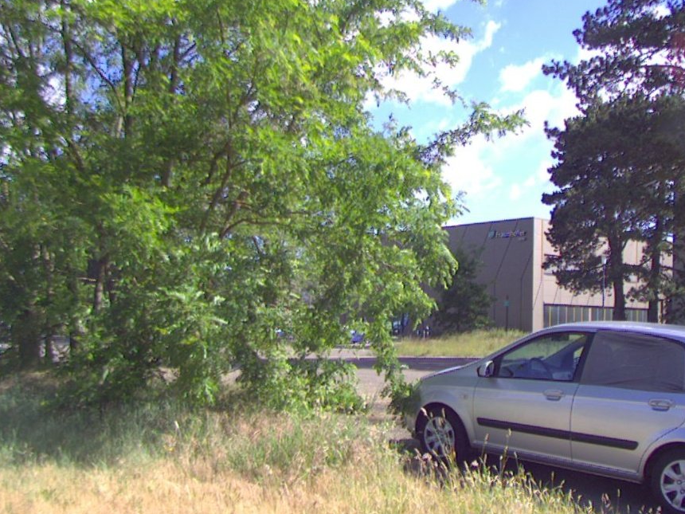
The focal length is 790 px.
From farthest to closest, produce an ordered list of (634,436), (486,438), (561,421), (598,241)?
(598,241) > (486,438) > (561,421) > (634,436)

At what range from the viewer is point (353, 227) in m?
8.43

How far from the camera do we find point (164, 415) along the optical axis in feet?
27.2

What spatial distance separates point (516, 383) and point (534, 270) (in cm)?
5962

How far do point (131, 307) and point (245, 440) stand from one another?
10.5 ft

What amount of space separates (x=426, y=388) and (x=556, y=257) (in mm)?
50634

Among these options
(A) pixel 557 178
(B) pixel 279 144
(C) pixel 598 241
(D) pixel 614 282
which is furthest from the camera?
(A) pixel 557 178

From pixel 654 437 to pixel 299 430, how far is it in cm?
317

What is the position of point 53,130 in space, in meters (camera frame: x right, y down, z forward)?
(-3.26, -1.37, 9.12)

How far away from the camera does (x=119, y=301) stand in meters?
9.93

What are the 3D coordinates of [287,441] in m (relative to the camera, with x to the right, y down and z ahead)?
(-0.51, 1.67, 7.31)

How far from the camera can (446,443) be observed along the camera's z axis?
7.72 metres

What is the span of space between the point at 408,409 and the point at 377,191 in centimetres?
218

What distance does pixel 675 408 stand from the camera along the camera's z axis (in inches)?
243

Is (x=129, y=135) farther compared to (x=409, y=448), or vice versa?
(x=409, y=448)

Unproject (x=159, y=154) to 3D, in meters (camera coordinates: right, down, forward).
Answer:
(-1.90, -1.01, 8.34)

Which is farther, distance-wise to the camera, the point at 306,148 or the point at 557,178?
the point at 557,178

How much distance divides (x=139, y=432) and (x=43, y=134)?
3.06 meters

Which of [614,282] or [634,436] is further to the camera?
[614,282]

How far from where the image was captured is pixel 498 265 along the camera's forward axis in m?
67.6

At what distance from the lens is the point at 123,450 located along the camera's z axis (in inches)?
279

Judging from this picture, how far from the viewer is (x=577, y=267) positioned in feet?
171

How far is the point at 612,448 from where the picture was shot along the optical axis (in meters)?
6.52
